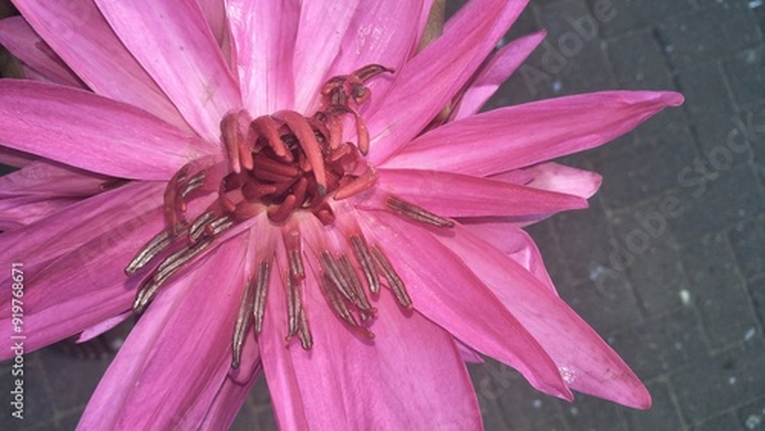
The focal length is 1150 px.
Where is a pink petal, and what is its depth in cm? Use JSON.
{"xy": [531, 132], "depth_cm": 18.6}
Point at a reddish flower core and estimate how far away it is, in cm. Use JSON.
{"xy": [282, 190], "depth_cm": 18.3}
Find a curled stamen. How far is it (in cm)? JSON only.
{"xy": [242, 323], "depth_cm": 18.0}
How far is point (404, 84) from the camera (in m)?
0.185
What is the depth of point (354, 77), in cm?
18.2
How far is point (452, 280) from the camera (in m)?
0.186
